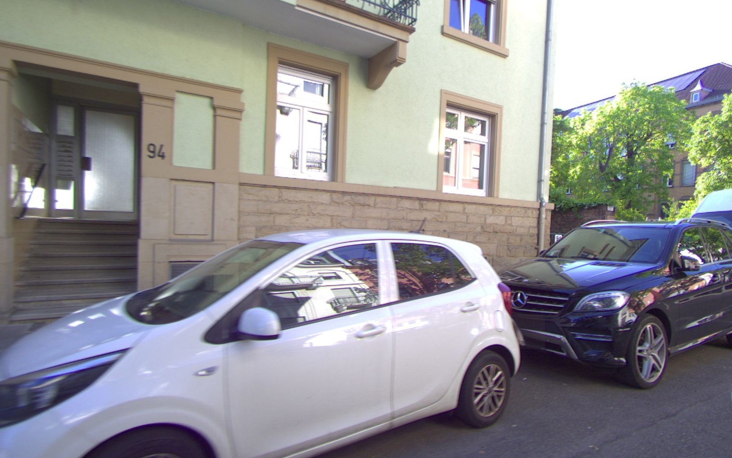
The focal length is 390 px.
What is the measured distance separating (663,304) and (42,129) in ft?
32.1

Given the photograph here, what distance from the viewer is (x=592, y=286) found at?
394 centimetres

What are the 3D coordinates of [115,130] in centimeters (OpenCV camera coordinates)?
(-502, -189, 797)

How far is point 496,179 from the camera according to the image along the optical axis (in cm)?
914

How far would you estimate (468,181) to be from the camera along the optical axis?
30.6 ft

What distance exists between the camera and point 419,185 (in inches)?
313

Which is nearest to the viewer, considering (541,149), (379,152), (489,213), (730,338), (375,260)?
(375,260)

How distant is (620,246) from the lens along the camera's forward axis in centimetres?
679

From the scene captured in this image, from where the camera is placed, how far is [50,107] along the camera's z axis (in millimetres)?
7408

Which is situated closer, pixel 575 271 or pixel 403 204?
pixel 575 271

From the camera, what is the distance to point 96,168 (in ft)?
25.8

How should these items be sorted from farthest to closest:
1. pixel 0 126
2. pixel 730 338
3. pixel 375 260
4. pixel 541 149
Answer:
pixel 541 149 > pixel 730 338 > pixel 0 126 > pixel 375 260

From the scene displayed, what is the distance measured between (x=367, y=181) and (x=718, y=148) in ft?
76.5

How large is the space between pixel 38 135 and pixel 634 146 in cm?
4541

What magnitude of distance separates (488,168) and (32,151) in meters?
9.11

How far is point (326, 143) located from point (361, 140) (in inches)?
26.5

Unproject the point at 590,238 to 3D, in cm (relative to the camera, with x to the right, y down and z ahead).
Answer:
(355, 15, 619)

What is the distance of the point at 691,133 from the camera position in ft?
72.8

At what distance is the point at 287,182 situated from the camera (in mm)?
6519

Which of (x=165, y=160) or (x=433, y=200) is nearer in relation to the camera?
(x=165, y=160)

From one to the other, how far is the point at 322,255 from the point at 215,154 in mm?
4219

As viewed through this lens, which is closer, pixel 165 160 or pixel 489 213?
pixel 165 160

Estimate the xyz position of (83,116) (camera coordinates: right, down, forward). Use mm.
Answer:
(-5512, -2101, 7763)
